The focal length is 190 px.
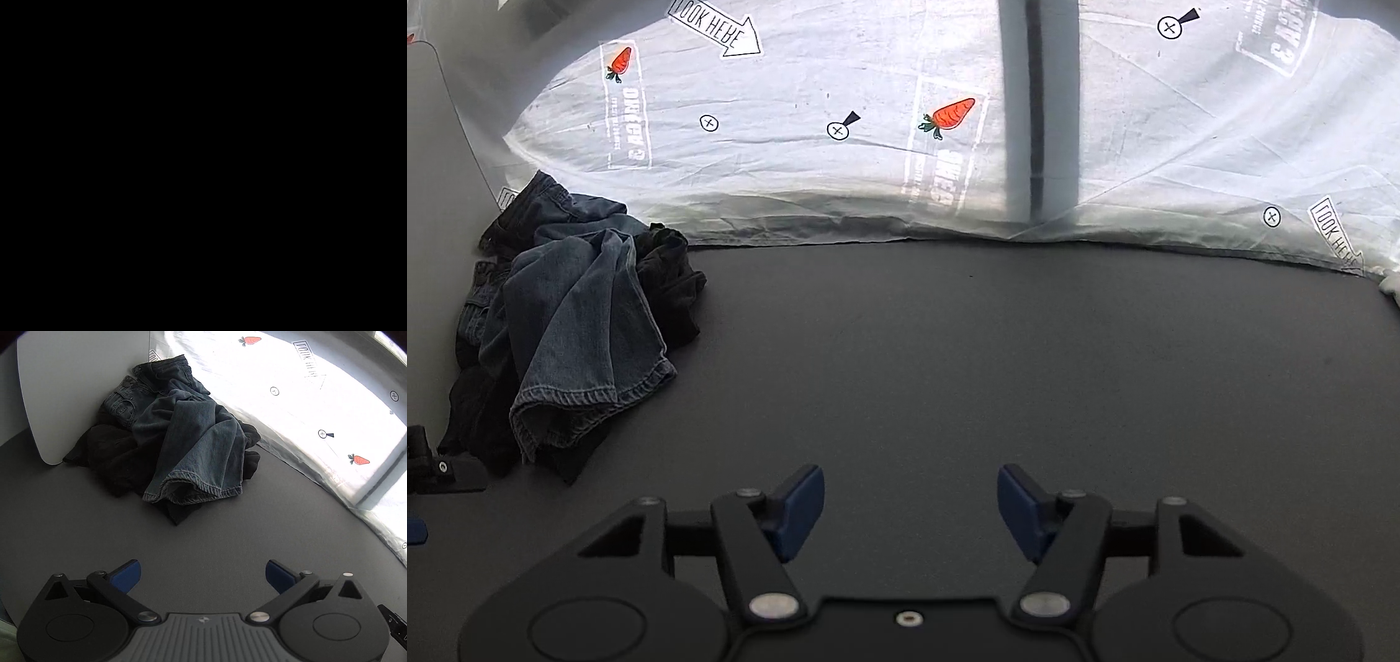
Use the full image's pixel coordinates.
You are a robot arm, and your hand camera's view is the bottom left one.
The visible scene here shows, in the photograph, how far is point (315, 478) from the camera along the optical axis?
0.499 m

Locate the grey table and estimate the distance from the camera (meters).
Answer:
(229, 534), 0.323 meters

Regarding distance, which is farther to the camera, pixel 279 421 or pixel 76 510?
pixel 279 421

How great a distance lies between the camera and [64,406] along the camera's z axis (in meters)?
0.283

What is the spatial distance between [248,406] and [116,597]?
0.665m

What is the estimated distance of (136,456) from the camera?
31.7 centimetres

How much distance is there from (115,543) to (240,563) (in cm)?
20.0

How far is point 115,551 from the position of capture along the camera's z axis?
0.262 meters

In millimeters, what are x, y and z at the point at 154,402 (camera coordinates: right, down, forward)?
(-98, -228, 324)

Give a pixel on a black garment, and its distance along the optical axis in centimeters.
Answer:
(111,458), 31.8 centimeters

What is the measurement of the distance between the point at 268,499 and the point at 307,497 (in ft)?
0.437

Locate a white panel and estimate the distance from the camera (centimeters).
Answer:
(71, 382), 26.1 centimeters

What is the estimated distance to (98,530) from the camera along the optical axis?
0.895 ft

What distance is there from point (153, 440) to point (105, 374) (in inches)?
10.36

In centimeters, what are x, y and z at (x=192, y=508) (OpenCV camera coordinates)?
(-1.9, -1.5, 34.0)

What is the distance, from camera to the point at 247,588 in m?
0.273

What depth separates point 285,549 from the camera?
32.7 centimetres

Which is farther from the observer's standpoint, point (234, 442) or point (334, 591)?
point (234, 442)

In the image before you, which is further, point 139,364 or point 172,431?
point 139,364

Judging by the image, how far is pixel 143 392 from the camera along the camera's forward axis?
16.11 inches
